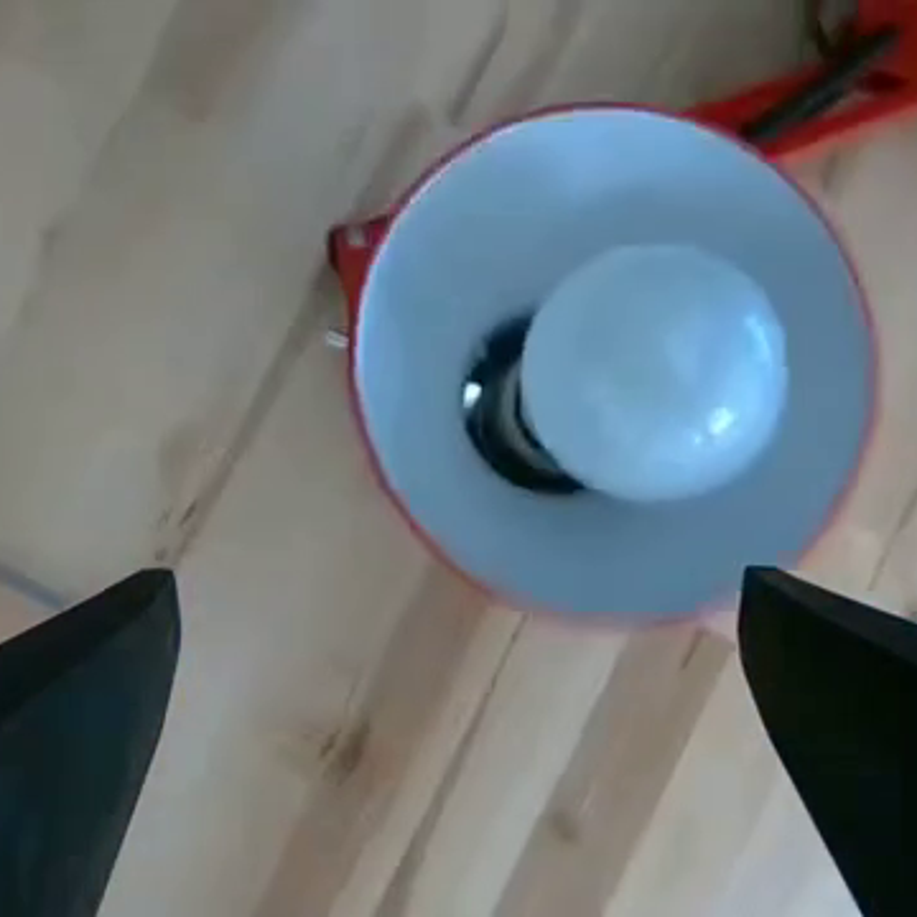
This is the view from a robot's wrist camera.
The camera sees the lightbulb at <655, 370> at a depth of 180 millimetres.
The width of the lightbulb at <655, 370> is 62 millimetres.
